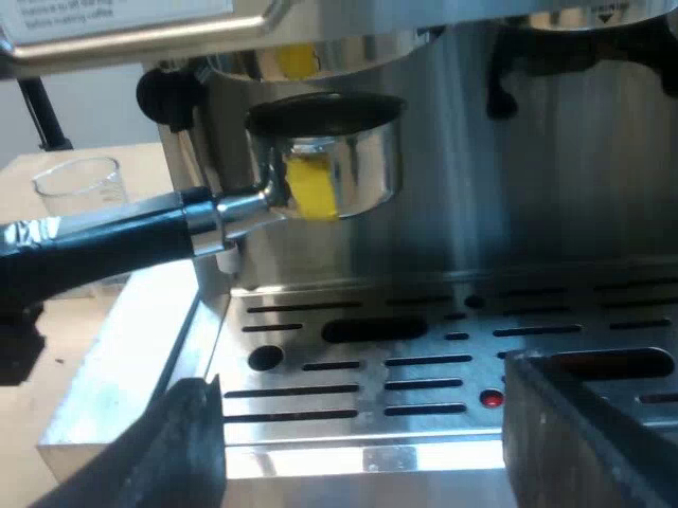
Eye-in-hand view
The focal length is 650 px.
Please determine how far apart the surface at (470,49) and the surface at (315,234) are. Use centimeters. 12.7 centimeters
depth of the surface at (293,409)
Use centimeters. 30.4 centimeters
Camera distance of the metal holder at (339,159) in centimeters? 22.8 centimeters
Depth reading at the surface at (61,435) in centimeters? 32.0 centimeters
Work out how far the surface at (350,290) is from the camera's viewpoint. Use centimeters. 37.2 centimeters
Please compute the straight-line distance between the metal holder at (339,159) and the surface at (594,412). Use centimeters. 15.3 centimeters
